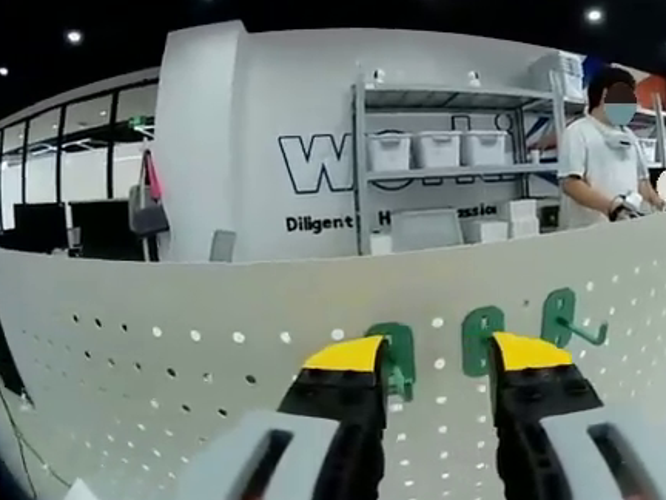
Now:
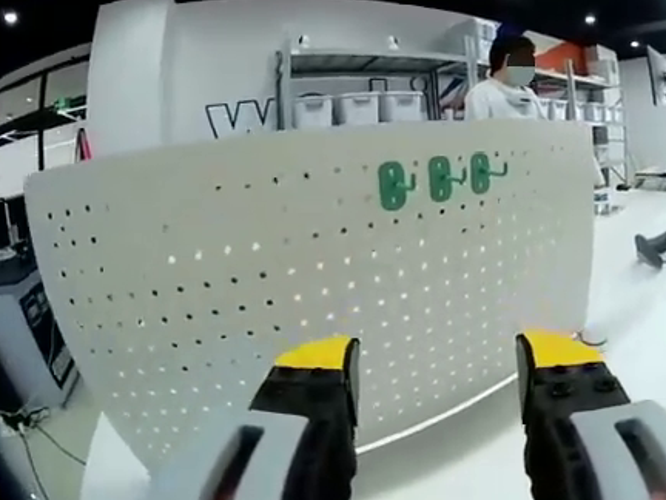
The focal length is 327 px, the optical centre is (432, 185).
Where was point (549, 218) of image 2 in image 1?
[653, 357]
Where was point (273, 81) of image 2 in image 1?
[349, 115]
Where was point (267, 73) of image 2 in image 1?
[343, 107]
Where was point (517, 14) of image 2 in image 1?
[600, 46]
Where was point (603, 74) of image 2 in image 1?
out of view
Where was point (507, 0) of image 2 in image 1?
[591, 30]
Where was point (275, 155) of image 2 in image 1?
[185, 303]
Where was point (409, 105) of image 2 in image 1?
[493, 146]
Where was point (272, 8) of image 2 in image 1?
[347, 40]
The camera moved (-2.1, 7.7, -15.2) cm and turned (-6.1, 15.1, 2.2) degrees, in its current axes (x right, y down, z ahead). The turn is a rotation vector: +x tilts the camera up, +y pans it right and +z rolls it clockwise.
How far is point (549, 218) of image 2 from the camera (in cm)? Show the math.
In image 1: (653, 357)
Lens distortion: too large to triangulate
Estimated depth ≈ 42.2 cm
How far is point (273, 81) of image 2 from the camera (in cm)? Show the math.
In image 1: (349, 115)
Lens distortion: too large to triangulate
Estimated depth ≈ 234.4 cm
